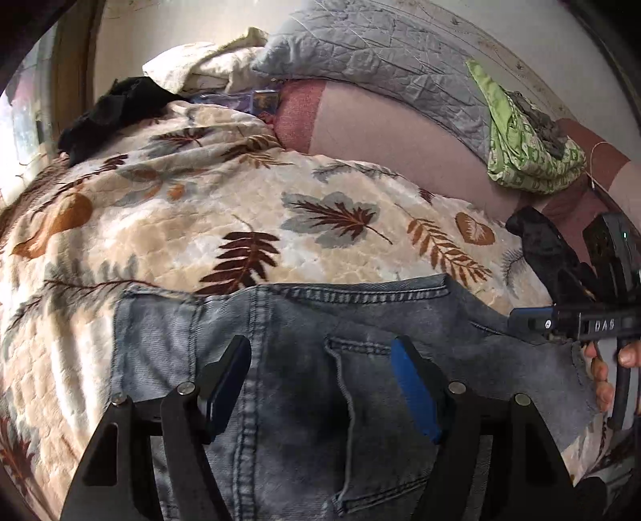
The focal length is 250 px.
Can you see a leaf-patterned blanket? (Y/N)
Y
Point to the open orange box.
no open orange box visible
